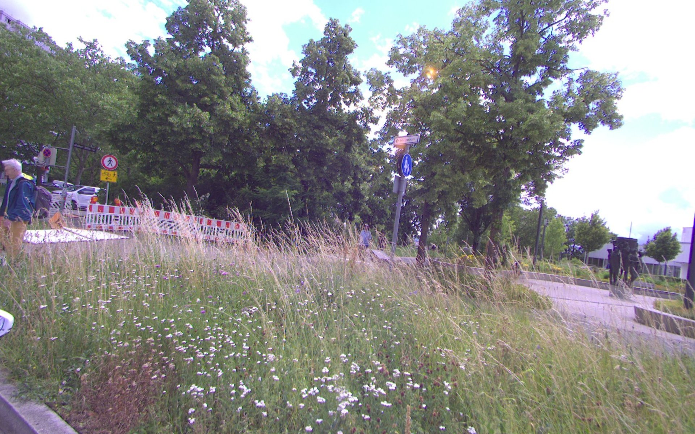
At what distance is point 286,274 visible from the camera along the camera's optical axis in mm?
5763

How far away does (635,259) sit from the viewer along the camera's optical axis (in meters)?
20.0

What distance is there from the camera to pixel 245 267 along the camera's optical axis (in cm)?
492

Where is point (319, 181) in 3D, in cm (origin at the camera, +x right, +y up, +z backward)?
(-150, 219, -1811)

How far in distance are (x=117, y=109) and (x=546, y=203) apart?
27.5 metres

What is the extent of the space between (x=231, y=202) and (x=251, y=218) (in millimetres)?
1224

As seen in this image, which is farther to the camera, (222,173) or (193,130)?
(222,173)

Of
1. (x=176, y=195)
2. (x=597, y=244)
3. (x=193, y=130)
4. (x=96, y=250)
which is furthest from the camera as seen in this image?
(x=597, y=244)

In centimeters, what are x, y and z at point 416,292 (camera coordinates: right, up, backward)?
(112, -105, -589)

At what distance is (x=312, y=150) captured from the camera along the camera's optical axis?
18.5 m

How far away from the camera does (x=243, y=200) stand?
17.0 m

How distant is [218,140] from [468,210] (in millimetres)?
18484

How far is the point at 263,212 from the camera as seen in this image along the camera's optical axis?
16.9 metres

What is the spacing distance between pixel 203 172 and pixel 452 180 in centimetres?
1419

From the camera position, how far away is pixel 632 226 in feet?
154

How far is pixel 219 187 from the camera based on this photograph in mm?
19477

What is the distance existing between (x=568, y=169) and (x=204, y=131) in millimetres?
23018

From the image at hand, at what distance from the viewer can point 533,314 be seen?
4216mm

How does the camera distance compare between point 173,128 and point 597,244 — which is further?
point 597,244

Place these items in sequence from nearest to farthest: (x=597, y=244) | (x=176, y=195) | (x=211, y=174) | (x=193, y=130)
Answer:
(x=193, y=130) < (x=176, y=195) < (x=211, y=174) < (x=597, y=244)

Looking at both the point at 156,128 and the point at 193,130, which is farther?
the point at 156,128

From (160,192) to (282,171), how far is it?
6.69 meters

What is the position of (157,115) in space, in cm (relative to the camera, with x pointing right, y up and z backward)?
(-821, 461, -1532)
